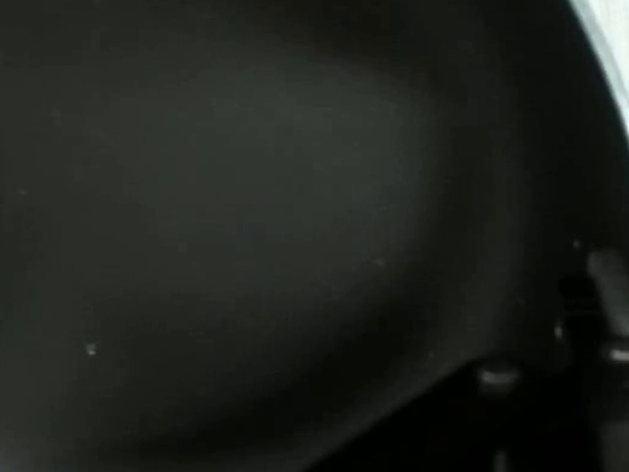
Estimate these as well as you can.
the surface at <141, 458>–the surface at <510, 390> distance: 5.7 inches
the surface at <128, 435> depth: 9.3 inches
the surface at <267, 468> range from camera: 9.1 inches
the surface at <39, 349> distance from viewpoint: 9.3 inches
